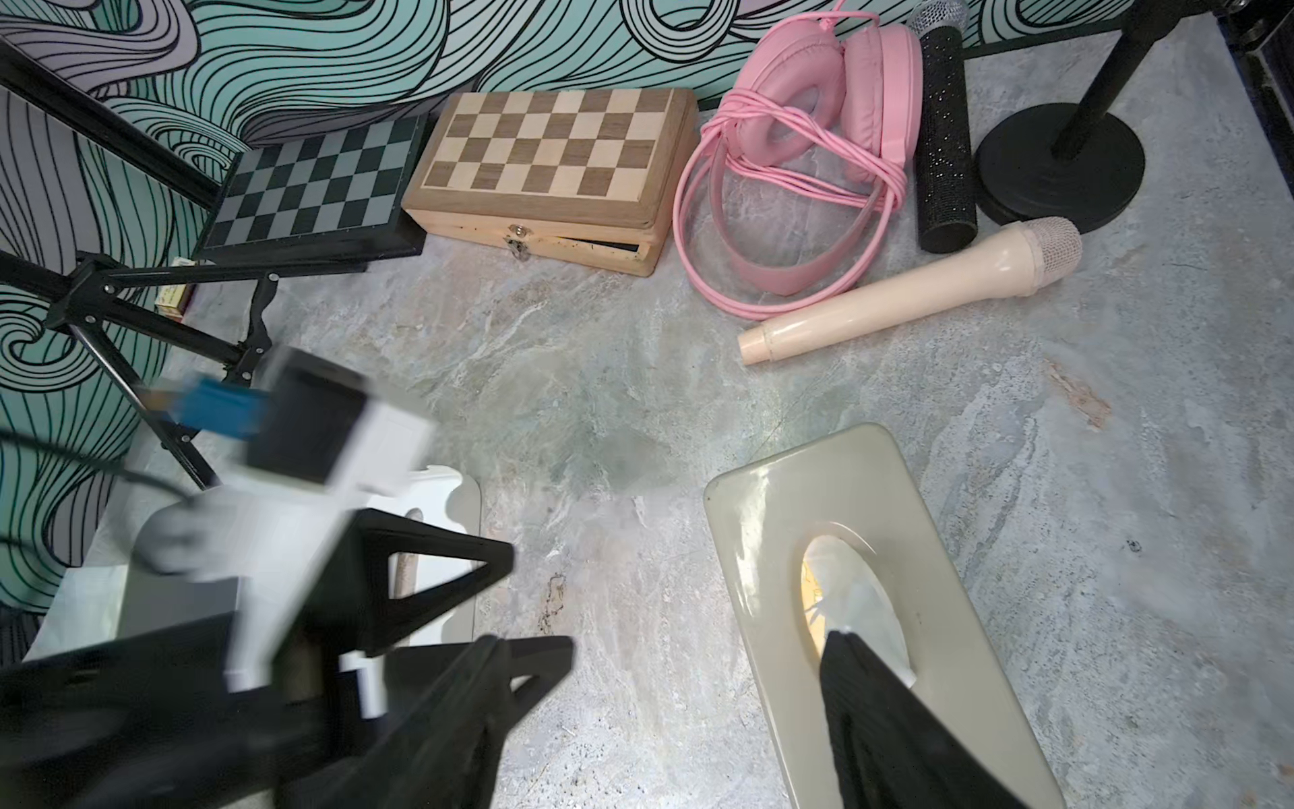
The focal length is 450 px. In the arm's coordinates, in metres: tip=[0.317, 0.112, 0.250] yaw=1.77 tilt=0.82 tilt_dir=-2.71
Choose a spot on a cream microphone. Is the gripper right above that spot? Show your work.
Cream microphone: at (911, 286)
Going straight down, the gripper lands at: (733, 604)
Error right in the image ≈ 0.131 m
Error up in the image ≈ 0.198 m
Image right, in the arm's axes = (cos(yaw), sin(yaw)) = (cos(1.77), sin(1.77)) = (-0.198, 0.980)
Image up, in the arm's axes = (-sin(yaw), cos(yaw)) = (-0.980, -0.198)
Move = error right × image right + error up × image up = 0.131 × (-0.198, 0.980) + 0.198 × (-0.980, -0.198) = (-0.220, 0.089) m
New position = tip + move = (0.317, 0.112) + (-0.220, 0.089) = (0.097, 0.201) m
Length of the move = √((-0.220)² + 0.089²) = 0.237 m
Lined up (within 0.02 m)? 0.237 ≥ 0.02, so no
